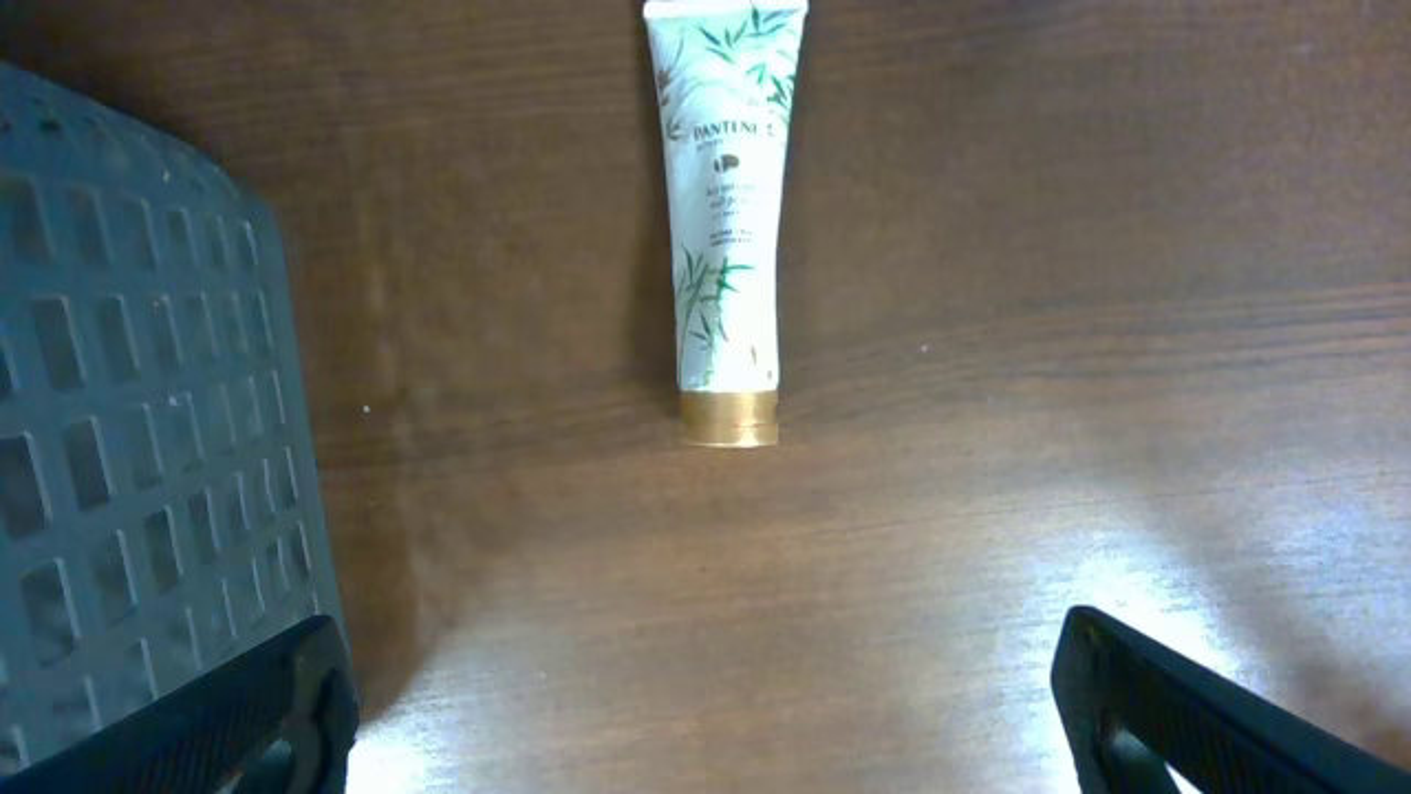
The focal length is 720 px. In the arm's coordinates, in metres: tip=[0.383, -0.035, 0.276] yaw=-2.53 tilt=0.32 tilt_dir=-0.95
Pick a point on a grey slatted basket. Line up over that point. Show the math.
Grey slatted basket: at (164, 539)
Where the gripper would land: (708, 402)
Offset right in the image ≈ -0.186 m
Offset up in the image ≈ -0.037 m
Image right, in the arm's axes = (cos(yaw), sin(yaw)) = (cos(-2.53), sin(-2.53)) = (-0.819, -0.574)
Image up, in the arm's axes = (-sin(yaw), cos(yaw)) = (0.574, -0.819)
Move = offset right × image right + offset up × image up = -0.186 × (-0.819, -0.574) + (-0.037) × (0.574, -0.819) = (0.131, 0.137) m
Goal = tip + move = (0.383, -0.035) + (0.131, 0.137) = (0.514, 0.102) m
Distance to move = √(0.131² + 0.137²) = 0.190 m
Already lined up (within 0.02 m)? 0.190 ≥ 0.02, so no
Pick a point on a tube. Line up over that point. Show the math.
Tube: at (722, 40)
Where the gripper would land: (708, 402)
Offset right in the image ≈ 0.004 m
Offset up in the image ≈ 0.167 m
Image right, in the arm's axes = (cos(yaw), sin(yaw)) = (cos(-2.53), sin(-2.53)) = (-0.819, -0.574)
Image up, in the arm's axes = (-sin(yaw), cos(yaw)) = (0.574, -0.819)
Move = offset right × image right + offset up × image up = 0.004 × (-0.819, -0.574) + 0.167 × (0.574, -0.819) = (0.093, -0.139) m
Goal = tip + move = (0.383, -0.035) + (0.093, -0.139) = (0.476, -0.174) m
Distance to move = √(0.093² + (-0.139)²) = 0.167 m
Already lined up (within 0.02 m)? 0.167 ≥ 0.02, so no
